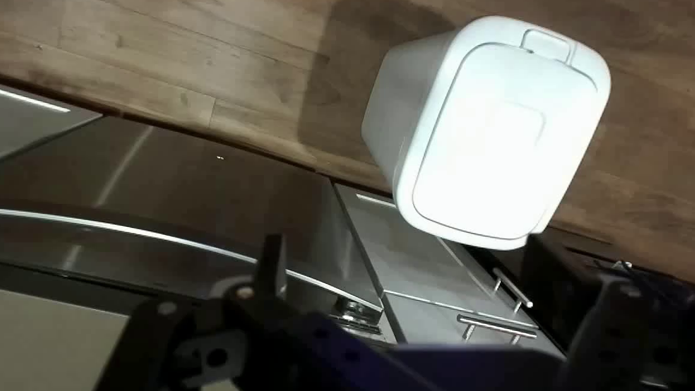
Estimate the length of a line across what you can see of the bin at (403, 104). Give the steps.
Physical size ≈ 38.3 cm
Opposite edges: (437, 236), (517, 20)
Apparent size = sqrt((517 - 437)^2 + (236 - 20)^2) = 230 px
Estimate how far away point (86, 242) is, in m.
0.574
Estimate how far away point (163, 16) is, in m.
1.180
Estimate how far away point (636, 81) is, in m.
1.403
